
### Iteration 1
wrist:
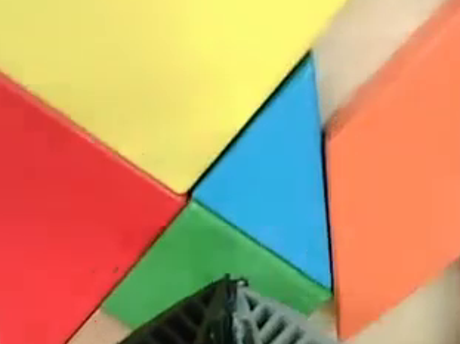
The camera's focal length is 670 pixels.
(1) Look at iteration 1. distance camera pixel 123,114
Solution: 119 millimeters

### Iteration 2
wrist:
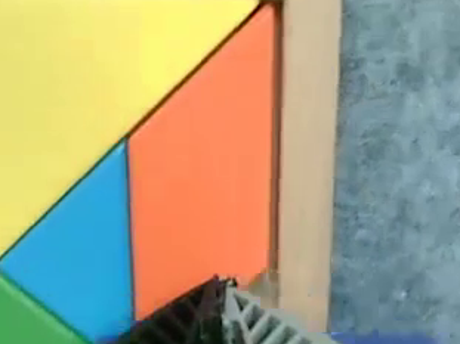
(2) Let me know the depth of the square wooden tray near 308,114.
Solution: 120 millimeters
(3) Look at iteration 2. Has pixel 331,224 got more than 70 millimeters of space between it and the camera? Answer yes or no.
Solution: yes
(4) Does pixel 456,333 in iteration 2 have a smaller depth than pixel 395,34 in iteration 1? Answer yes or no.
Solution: no
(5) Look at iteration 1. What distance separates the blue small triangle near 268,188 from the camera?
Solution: 123 millimeters
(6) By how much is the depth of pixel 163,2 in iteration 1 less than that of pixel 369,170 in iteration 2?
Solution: 21 millimeters
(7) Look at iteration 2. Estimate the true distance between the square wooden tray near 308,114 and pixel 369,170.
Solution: 20 millimeters
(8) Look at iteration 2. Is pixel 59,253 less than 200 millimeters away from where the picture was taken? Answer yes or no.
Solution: yes
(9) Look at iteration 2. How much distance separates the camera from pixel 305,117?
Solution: 120 millimeters
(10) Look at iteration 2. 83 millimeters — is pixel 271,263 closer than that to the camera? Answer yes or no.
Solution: no
